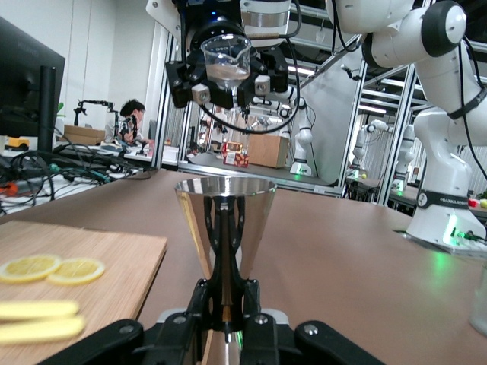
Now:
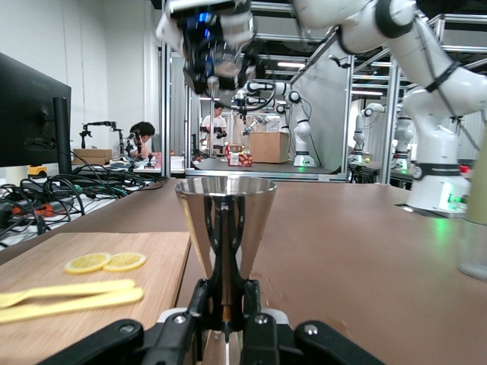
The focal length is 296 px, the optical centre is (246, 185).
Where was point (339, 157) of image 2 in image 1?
[338, 169]
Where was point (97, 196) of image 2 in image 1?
[75, 179]
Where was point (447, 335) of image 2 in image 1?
out of view
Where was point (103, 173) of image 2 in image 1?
[86, 155]
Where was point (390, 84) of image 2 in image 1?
[401, 103]
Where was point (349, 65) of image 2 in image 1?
[360, 78]
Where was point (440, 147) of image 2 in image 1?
[451, 177]
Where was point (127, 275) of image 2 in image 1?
[73, 292]
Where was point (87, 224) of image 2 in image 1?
[50, 213]
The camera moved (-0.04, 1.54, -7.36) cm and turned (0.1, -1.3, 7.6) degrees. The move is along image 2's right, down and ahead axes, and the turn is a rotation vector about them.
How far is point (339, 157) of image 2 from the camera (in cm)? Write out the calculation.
In image 1: (338, 169)
Lens distortion: small
With the camera's turn undone = (338, 169) rotated by (-0.1, 1.3, -7.6) degrees = (342, 157)
Disparity in x = 342 - 339 = 3 px, too small to triangulate
Estimated depth ~ 224.4 cm
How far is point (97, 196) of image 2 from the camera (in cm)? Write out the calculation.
In image 1: (75, 179)
Lens distortion: small
With the camera's turn undone = (75, 179) rotated by (-0.1, 1.3, -7.6) degrees = (85, 202)
Disparity in x = 85 - 97 = -12 px
Pixels from centre = 85 - 246 = -161 px
Depth = (focal length * move right - pixels from centre * move ahead) / disparity = (296 * (-0.04) - (-161) * (-7.36)) / (-12) = (-11.84 - 1184.96) / (-12) = -1196.8 / (-12) = 99.7 cm
